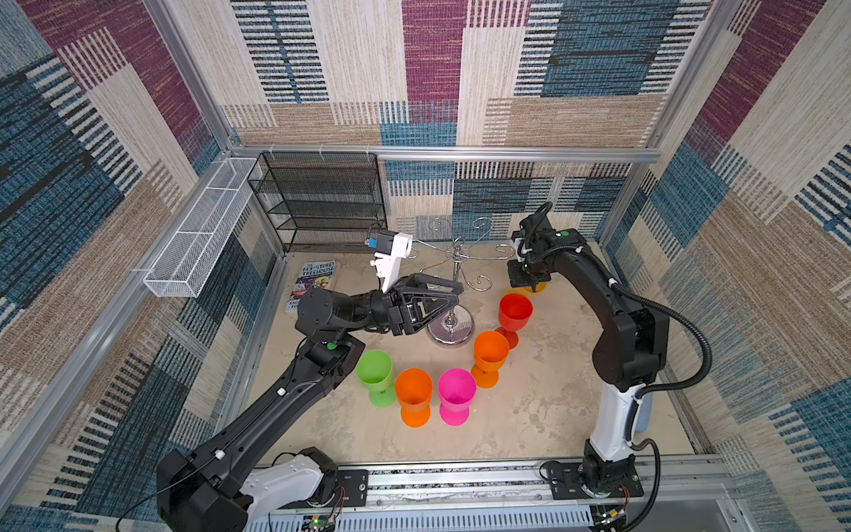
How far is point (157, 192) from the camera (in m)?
0.710
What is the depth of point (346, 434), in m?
0.827
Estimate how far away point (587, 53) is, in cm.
79.6
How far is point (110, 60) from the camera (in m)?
0.606
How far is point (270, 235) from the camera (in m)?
1.191
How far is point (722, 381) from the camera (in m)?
0.774
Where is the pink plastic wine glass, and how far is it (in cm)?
(456, 391), 79.7 cm
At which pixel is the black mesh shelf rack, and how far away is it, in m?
(334, 201), 1.124 m
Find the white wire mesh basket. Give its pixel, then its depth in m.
(177, 271), 0.711 m
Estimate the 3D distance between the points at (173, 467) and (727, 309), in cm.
104.5
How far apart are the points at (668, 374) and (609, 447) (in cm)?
47.3
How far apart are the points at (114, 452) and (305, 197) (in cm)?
78.7
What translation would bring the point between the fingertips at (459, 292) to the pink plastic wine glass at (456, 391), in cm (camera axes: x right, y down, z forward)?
1.9, 24.9, 30.0
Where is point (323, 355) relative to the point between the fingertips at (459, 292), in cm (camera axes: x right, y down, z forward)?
-20.5, 9.7, 1.6
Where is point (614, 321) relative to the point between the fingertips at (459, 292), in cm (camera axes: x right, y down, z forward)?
24.1, 4.5, 2.2
